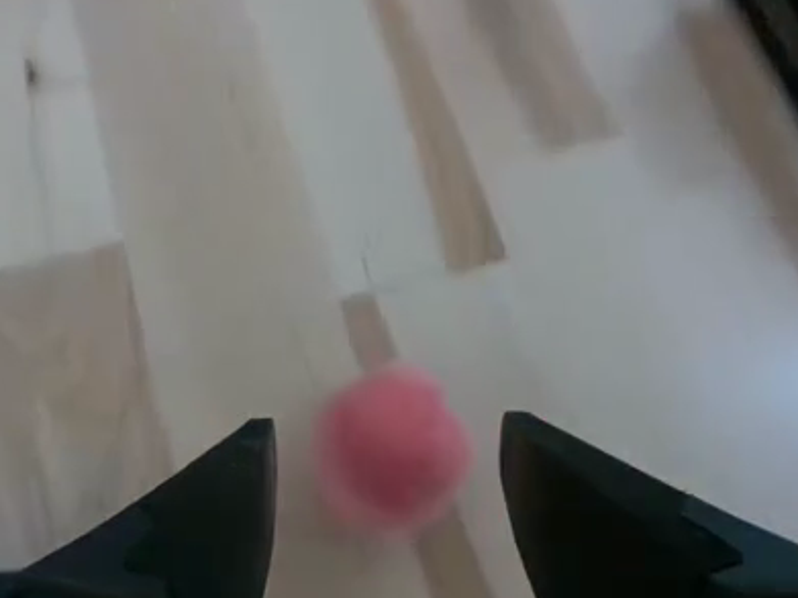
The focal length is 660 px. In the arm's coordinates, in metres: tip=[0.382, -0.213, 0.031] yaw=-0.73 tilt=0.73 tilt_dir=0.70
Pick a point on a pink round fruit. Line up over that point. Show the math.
Pink round fruit: pixel (392, 447)
Where the gripper would land: (363, 467)
Offset right in the image ≈ 0.006 m
Offset up in the image ≈ 0.004 m
Image right, in the arm's axes = (cos(yaw), sin(yaw)) = (cos(-0.73), sin(-0.73)) = (0.745, -0.667)
Image up, in the arm's axes = (-sin(yaw), cos(yaw)) = (0.667, 0.745)
Move = offset right × image right + offset up × image up = 0.006 × (0.745, -0.667) + 0.004 × (0.667, 0.745) = (0.007, -0.001) m
Target = tip + move = (0.382, -0.213) + (0.007, -0.001) = (0.389, -0.214) m
Distance to move = √(0.007² + (-0.001)²) = 0.007 m
Lined up already (within 0.02 m)? 0.007 < 0.02, so yes
